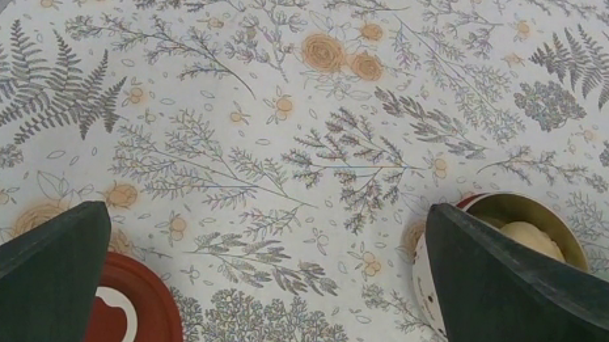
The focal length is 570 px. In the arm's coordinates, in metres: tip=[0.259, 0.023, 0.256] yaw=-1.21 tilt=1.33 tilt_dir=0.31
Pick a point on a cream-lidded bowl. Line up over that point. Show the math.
Cream-lidded bowl: at (499, 209)
Where the gripper would land: (192, 335)
Error right in the picture ≈ 0.213 m
Error up in the picture ≈ 0.089 m
Picture right, in the arm's axes = (cos(yaw), sin(yaw)) = (cos(-1.21), sin(-1.21)) = (0.353, -0.936)
Picture up, in the arm's axes = (-sin(yaw), cos(yaw)) = (0.936, 0.353)
Move = error right * picture right + error up * picture up = 0.213 * (0.353, -0.936) + 0.089 * (0.936, 0.353) = (0.158, -0.168) m
Target = tip + move = (0.259, 0.023) + (0.158, -0.168) = (0.417, -0.145) m
Length of the move = sqrt(0.158^2 + (-0.168)^2) = 0.231 m
Lined up before moving (within 0.02 m)? 0.231 >= 0.02, so no
